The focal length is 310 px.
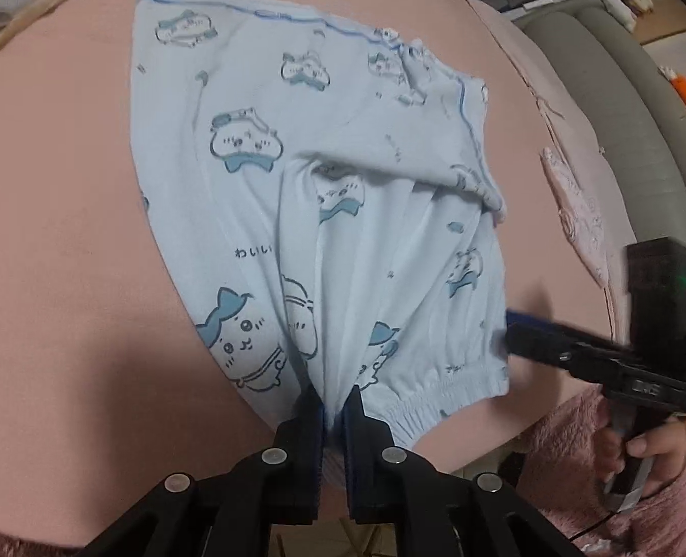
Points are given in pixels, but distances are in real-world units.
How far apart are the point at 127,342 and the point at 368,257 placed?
10.7 centimetres

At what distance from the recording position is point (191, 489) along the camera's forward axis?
5.4cm

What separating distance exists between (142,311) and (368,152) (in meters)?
0.124

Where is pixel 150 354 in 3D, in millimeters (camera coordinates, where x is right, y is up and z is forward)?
(-73, -27, 100)

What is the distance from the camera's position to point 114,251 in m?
0.098

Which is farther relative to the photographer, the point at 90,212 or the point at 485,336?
the point at 485,336

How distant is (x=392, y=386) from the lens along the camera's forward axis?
140mm

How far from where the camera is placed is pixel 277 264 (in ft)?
0.400

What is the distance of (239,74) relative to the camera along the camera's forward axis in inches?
4.97

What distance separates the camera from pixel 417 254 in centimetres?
15.7

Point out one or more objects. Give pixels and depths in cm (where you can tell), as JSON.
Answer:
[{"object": "light blue garment", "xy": [334, 220], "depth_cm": 13.6}, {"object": "pink lacy cloth", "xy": [578, 215]}]

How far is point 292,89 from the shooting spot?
0.139 metres

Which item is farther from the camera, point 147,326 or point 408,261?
point 408,261

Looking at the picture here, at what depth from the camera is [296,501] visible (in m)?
0.059

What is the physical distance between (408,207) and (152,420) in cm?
15.4

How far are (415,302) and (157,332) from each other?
0.379 ft

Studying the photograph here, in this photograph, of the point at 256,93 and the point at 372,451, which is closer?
the point at 372,451

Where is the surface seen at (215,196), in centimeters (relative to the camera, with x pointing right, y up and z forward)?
(-5.1, 3.4, 11.7)
